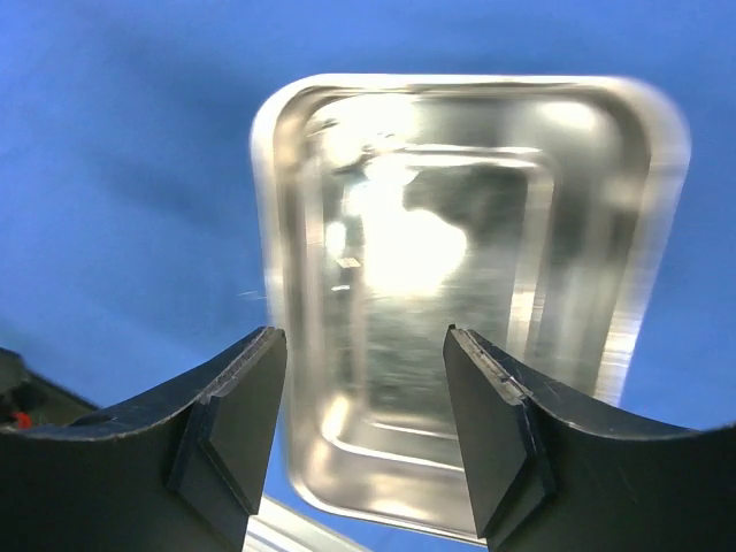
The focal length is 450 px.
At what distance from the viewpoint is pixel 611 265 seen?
8.53 inches

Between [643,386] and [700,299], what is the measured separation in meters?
0.054

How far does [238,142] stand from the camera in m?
0.239

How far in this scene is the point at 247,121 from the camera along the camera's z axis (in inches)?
9.18

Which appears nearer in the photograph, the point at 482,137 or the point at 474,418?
the point at 474,418

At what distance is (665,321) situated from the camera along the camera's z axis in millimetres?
221

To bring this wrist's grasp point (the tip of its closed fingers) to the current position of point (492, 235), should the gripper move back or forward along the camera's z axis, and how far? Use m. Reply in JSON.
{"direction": "forward", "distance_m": 0.076}

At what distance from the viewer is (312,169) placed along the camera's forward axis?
0.234 metres

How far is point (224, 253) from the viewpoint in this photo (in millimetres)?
268

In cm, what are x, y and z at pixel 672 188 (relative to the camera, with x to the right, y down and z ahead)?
(13.6, -3.8, 19.8)

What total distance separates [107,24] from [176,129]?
60mm

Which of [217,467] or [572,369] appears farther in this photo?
[572,369]

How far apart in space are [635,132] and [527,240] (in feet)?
0.212

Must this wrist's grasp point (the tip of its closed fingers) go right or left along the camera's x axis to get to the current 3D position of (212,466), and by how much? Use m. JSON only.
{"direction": "left", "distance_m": 0.025}

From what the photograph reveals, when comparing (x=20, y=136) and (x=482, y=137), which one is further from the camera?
(x=20, y=136)

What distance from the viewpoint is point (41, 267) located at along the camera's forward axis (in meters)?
0.306

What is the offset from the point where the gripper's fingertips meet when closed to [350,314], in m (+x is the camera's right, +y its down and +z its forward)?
(-0.006, 0.004, 0.113)

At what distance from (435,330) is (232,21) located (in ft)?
0.616

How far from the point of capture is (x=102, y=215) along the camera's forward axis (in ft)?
0.913

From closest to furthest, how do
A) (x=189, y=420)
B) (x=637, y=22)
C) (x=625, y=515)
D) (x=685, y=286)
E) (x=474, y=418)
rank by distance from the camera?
(x=625, y=515) < (x=189, y=420) < (x=474, y=418) < (x=637, y=22) < (x=685, y=286)

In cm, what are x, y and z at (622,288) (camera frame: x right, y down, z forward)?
(12.6, 0.7, 22.0)

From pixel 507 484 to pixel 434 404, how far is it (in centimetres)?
18.9

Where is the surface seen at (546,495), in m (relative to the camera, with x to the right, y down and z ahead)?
(0.028, 0.034, 0.068)

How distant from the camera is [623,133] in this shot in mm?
195

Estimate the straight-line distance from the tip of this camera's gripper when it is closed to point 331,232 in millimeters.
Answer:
106

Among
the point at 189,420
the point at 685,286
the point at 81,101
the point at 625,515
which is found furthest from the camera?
the point at 81,101

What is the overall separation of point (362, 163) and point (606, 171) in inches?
4.45
